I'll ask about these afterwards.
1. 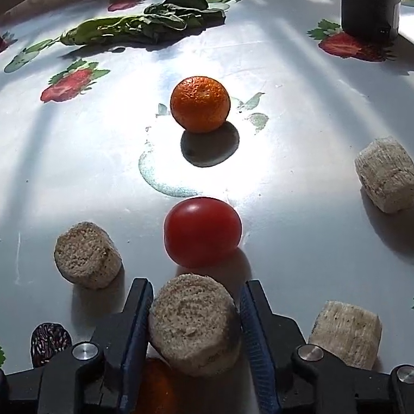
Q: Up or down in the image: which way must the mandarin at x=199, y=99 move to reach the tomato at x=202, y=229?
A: Down
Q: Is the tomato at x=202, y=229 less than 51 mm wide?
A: Yep
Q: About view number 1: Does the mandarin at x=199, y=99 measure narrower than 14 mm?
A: Nope
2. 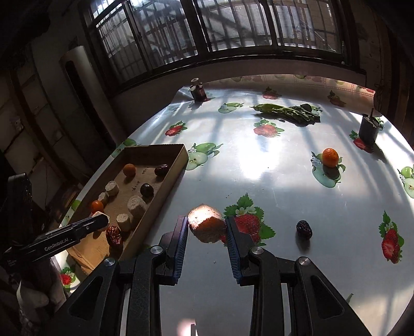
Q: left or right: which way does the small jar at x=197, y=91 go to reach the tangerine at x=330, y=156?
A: Right
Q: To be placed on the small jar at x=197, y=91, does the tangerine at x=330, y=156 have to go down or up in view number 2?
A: Up
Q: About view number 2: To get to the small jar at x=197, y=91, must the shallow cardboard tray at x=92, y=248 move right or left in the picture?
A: Right
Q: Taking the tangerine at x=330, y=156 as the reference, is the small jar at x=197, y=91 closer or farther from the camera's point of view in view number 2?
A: Farther
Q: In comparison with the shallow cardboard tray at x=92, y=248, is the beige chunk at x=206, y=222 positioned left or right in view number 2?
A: Right
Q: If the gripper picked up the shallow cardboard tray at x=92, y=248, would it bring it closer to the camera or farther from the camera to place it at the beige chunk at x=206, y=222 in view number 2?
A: Closer
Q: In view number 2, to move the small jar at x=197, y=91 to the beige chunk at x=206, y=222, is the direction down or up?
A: Down
